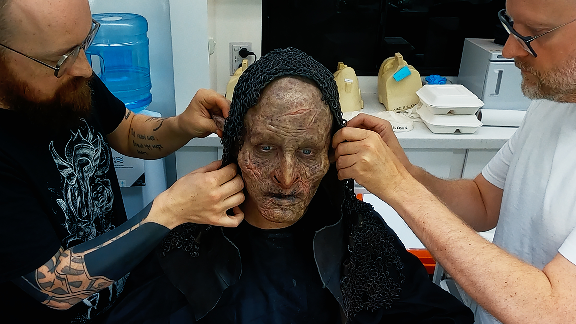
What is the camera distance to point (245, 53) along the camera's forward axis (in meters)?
3.10

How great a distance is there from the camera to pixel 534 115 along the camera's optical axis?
1.29 m

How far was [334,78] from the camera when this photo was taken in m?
1.48

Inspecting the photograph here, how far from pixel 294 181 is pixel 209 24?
1.79 m

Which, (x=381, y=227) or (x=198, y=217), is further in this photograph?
(x=381, y=227)

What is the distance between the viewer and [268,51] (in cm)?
317

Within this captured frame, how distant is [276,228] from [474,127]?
1781 mm

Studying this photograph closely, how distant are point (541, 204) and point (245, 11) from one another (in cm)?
229

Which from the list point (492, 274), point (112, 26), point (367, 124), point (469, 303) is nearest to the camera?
point (492, 274)

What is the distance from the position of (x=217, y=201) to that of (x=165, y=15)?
1.92 meters

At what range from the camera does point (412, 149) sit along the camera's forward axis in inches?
107

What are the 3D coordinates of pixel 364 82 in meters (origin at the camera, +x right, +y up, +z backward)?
(0.46, 0.50, -3.32)

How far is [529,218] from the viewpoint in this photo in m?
1.18

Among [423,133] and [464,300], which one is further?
[423,133]

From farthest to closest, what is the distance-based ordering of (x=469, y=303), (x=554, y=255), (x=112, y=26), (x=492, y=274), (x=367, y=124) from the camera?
(x=112, y=26) > (x=469, y=303) > (x=367, y=124) > (x=554, y=255) > (x=492, y=274)

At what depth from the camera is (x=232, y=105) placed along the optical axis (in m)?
1.15

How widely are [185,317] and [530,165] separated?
842 mm

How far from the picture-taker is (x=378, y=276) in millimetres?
1191

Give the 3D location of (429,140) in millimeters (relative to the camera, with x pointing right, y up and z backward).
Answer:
(699, 105, -2688)

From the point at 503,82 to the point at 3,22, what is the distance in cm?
253

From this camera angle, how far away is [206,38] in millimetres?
2521

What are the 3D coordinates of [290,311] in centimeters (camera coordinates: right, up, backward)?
(0, -35, -121)

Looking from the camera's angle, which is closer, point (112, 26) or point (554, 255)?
point (554, 255)
